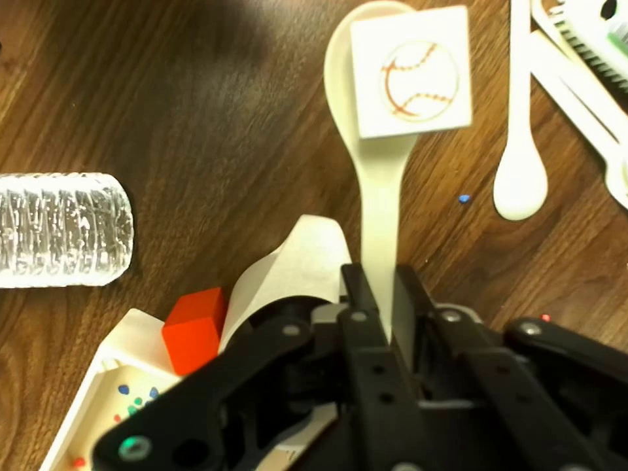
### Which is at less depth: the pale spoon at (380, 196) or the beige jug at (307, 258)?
That's the pale spoon.

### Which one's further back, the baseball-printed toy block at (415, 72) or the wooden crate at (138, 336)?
I think the wooden crate.

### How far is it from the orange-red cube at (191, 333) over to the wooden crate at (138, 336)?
It comes to 4.5 centimeters.

